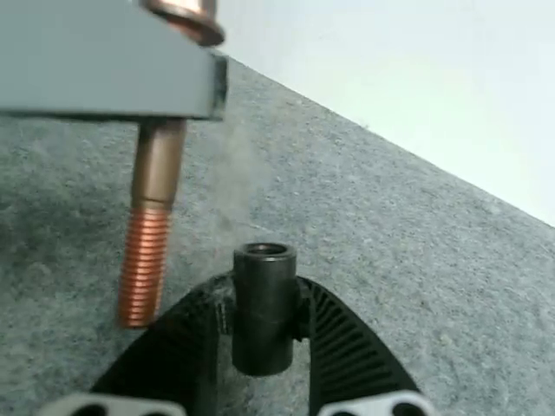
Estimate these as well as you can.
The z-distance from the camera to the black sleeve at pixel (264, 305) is 11.0cm.
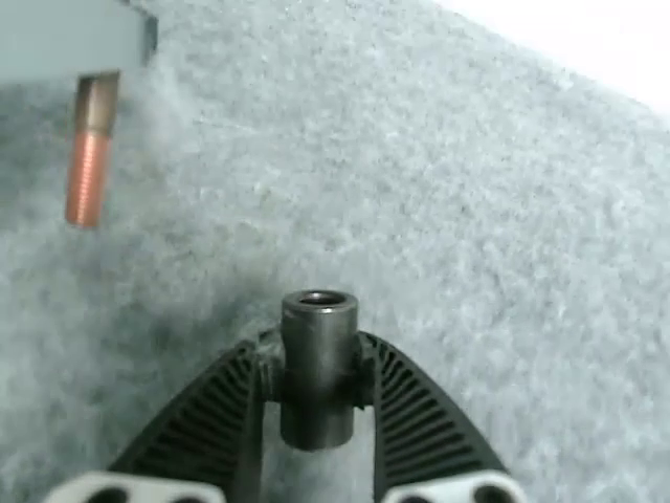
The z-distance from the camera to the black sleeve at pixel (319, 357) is 11.1cm.
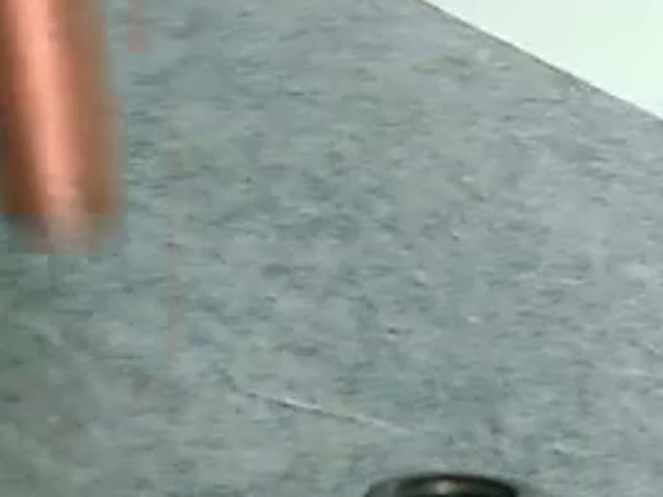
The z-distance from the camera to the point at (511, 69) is 44.7cm.
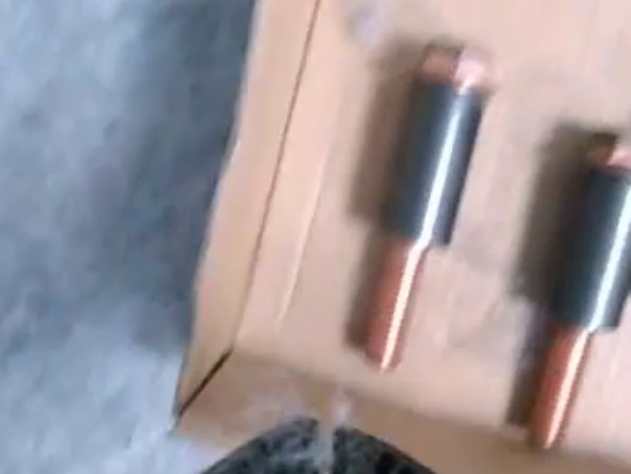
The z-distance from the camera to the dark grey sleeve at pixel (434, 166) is 18.0cm.
